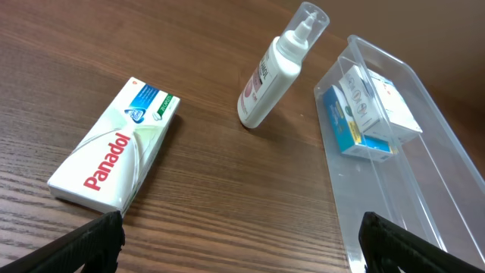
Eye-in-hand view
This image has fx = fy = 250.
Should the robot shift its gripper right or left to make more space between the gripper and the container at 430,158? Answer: left
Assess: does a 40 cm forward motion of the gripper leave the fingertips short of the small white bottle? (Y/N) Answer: N
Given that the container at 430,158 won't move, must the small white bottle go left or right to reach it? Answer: right
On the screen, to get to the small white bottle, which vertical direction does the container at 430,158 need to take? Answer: up
